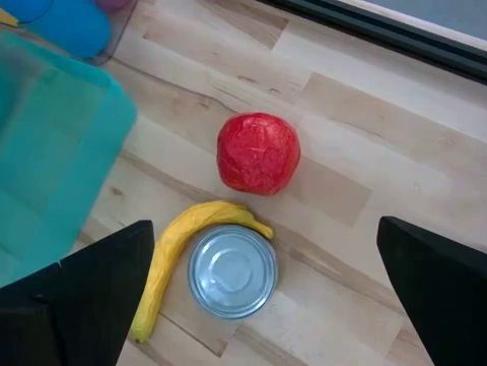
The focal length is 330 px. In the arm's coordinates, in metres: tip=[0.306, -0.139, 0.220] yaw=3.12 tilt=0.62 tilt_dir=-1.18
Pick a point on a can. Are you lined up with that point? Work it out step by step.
Can: at (232, 272)
Spot straight below the gripper: (317, 247)
Gap right in the image ≈ -0.077 m
Gap up in the image ≈ -0.024 m
Image right, in the arm's axes = (cos(yaw), sin(yaw)) = (cos(3.12), sin(3.12)) = (-1.000, 0.022)
Image up, in the arm's axes = (-sin(yaw), cos(yaw)) = (-0.022, -1.000)
Move = gap right × image right + gap up × image up = -0.077 × (-1.000, 0.022) + (-0.024) × (-0.022, -1.000) = (0.078, 0.022) m
Target = tip + move = (0.306, -0.139) + (0.078, 0.022) = (0.384, -0.117) m
Distance to move = √(0.078² + 0.022²) = 0.081 m
Lined up (within 0.02 m)? 0.081 ≥ 0.02, so no
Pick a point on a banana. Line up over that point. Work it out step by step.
Banana: at (174, 254)
Spot straight below the gripper: (317, 247)
Gap right in the image ≈ -0.137 m
Gap up in the image ≈ -0.007 m
Image right, in the arm's axes = (cos(yaw), sin(yaw)) = (cos(3.12), sin(3.12)) = (-1.000, 0.022)
Image up, in the arm's axes = (-sin(yaw), cos(yaw)) = (-0.022, -1.000)
Move = gap right × image right + gap up × image up = -0.137 × (-1.000, 0.022) + (-0.007) × (-0.022, -1.000) = (0.137, 0.004) m
Target = tip + move = (0.306, -0.139) + (0.137, 0.004) = (0.443, -0.135) m
Distance to move = √(0.137² + 0.004²) = 0.137 m
Lined up before the move (within 0.02 m)? 0.137 ≥ 0.02, so no
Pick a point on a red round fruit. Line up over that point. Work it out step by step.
Red round fruit: at (259, 153)
Spot straight below the gripper: (317, 247)
Gap right in the image ≈ -0.040 m
Gap up in the image ≈ 0.076 m
Image right, in the arm's axes = (cos(yaw), sin(yaw)) = (cos(3.12), sin(3.12)) = (-1.000, 0.022)
Image up, in the arm's axes = (-sin(yaw), cos(yaw)) = (-0.022, -1.000)
Move = gap right × image right + gap up × image up = -0.040 × (-1.000, 0.022) + 0.076 × (-0.022, -1.000) = (0.038, -0.077) m
Target = tip + move = (0.306, -0.139) + (0.038, -0.077) = (0.344, -0.216) m
Distance to move = √(0.038² + (-0.077)²) = 0.086 m
Lined up before the move (within 0.02 m)? 0.086 ≥ 0.02, so no
